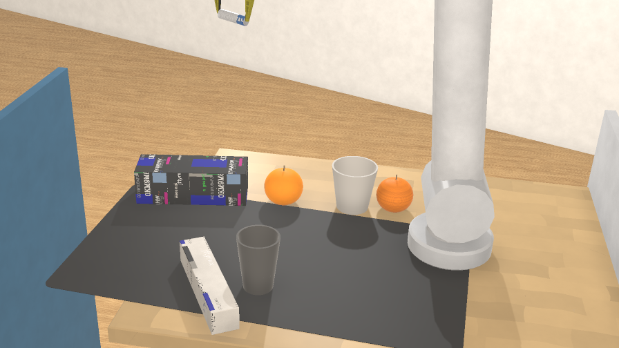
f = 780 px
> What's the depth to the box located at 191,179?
1383 mm
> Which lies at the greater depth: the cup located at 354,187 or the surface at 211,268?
the cup located at 354,187
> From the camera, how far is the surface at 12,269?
1468 mm
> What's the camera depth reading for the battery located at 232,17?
1139 mm
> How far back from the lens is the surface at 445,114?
1163 mm
